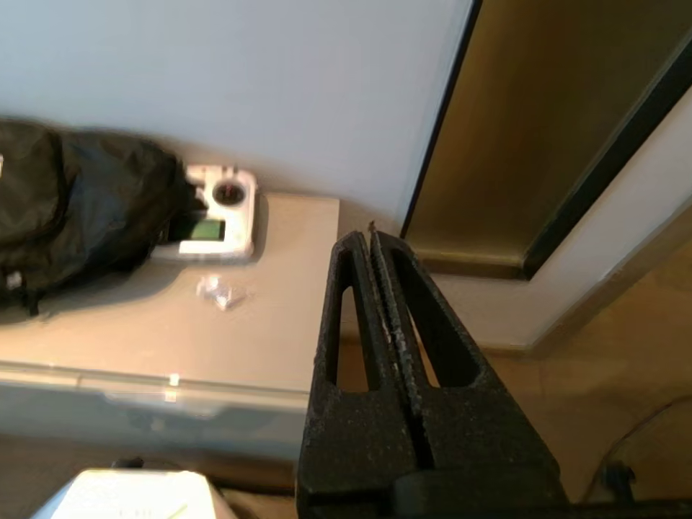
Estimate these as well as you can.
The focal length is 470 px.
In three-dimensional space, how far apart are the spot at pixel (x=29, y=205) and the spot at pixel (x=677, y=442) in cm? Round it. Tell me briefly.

Best guess: 188 centimetres.

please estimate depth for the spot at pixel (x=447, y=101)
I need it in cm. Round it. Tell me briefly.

66 centimetres or so.

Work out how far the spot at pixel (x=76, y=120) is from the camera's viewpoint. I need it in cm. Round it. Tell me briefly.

The depth is 72 centimetres.

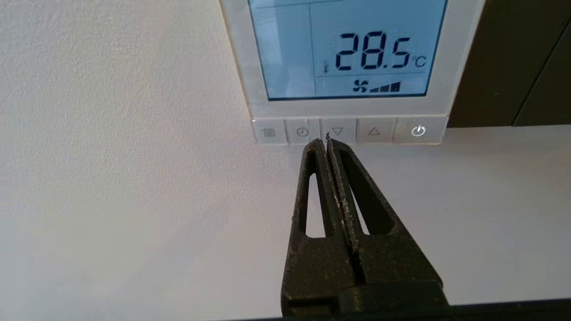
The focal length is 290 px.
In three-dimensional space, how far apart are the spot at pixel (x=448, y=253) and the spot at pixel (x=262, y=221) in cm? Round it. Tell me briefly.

Best guess: 14 centimetres.

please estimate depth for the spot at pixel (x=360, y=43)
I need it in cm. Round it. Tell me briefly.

10 centimetres or so.

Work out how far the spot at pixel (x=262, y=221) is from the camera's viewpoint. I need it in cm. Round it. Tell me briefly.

The depth is 21 centimetres.

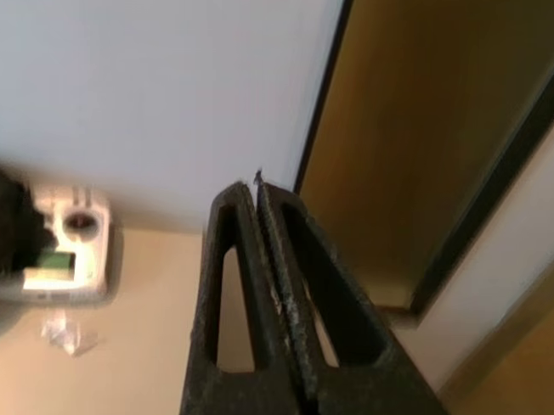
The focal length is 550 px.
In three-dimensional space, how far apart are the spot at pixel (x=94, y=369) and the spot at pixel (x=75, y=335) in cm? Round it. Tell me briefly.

Best guess: 5 centimetres.

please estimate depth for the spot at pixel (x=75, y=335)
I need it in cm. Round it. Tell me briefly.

71 centimetres or so.

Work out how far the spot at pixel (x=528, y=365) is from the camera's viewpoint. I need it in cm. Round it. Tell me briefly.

The depth is 185 centimetres.

